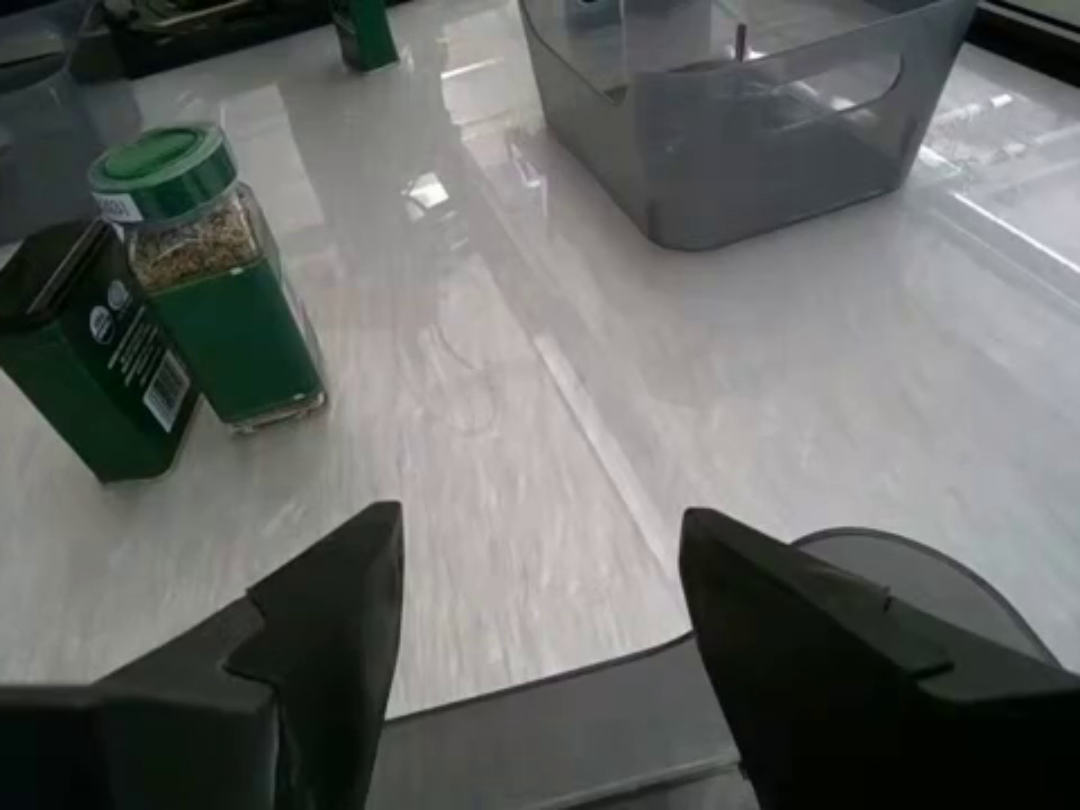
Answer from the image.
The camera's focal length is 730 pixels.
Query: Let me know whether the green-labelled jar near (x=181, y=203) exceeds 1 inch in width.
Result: yep
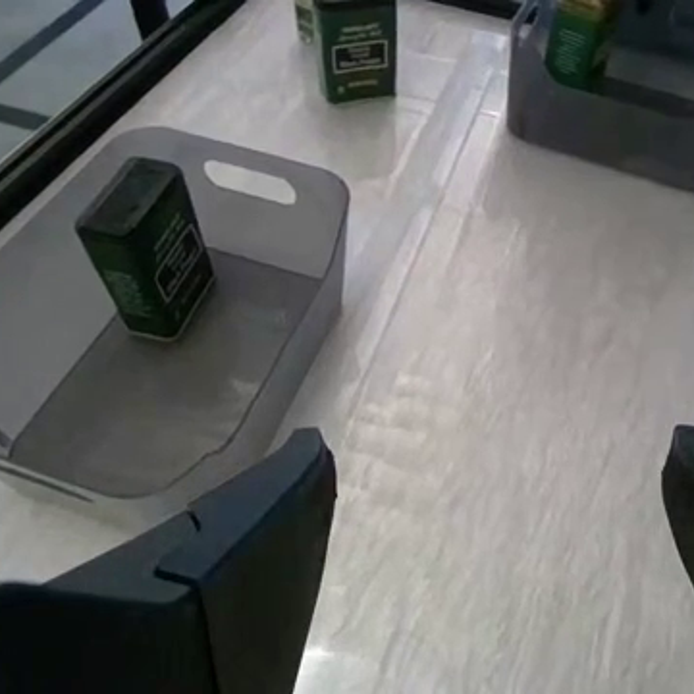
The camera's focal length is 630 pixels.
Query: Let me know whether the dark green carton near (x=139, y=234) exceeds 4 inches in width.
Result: nope
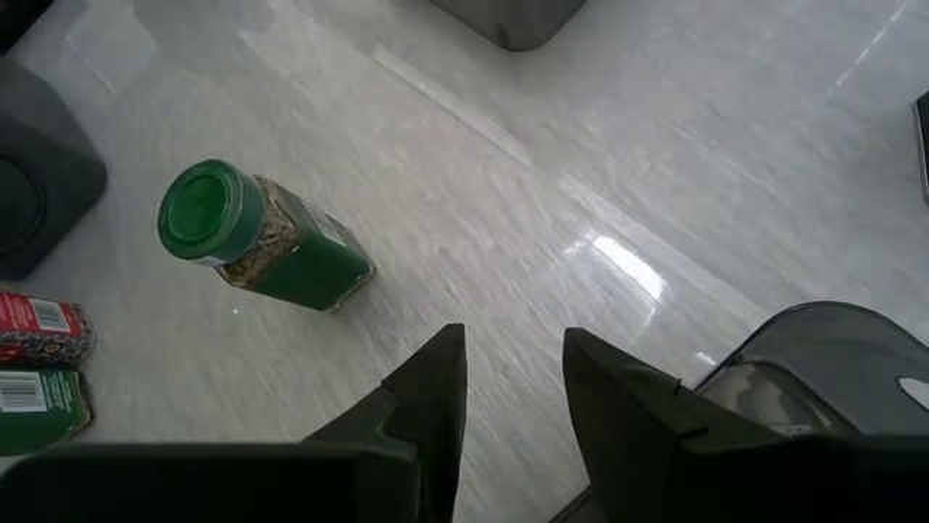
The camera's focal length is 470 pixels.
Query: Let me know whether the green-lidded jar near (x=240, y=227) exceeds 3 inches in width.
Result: nope
